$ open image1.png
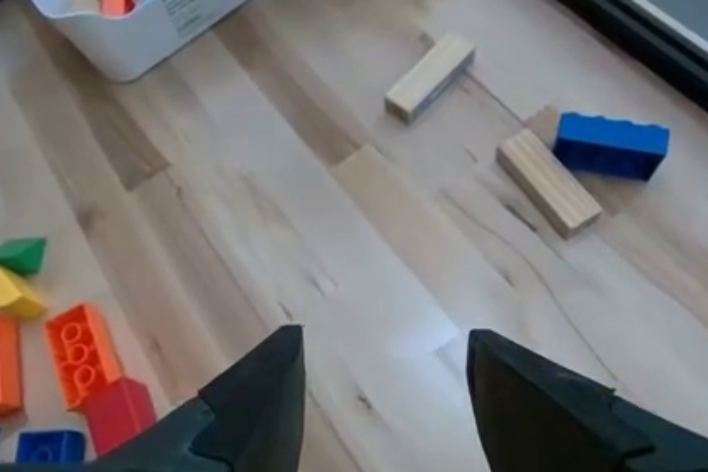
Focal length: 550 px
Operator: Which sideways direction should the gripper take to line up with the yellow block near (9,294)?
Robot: left
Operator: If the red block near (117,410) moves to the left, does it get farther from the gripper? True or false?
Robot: true
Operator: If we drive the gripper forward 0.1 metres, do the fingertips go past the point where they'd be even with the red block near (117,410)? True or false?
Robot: false
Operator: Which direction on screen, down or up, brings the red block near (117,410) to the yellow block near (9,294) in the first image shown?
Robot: up
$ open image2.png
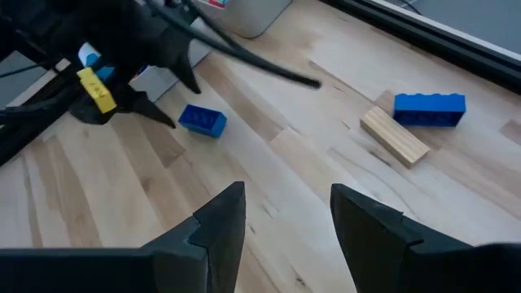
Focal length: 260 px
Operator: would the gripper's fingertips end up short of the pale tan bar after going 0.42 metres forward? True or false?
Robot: false
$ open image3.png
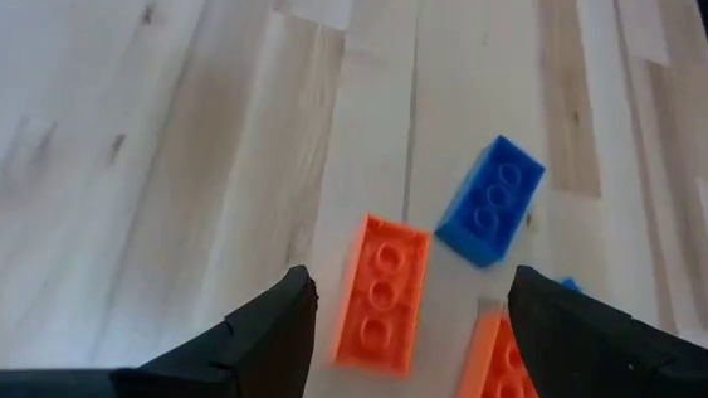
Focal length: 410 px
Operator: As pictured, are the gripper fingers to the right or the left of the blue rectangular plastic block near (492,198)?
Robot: left
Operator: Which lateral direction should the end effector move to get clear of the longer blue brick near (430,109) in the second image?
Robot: left
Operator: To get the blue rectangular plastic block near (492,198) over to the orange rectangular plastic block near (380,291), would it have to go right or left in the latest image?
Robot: left
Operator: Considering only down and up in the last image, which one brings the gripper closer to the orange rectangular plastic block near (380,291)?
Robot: down
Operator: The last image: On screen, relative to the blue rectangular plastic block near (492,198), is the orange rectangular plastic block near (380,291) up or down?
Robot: down
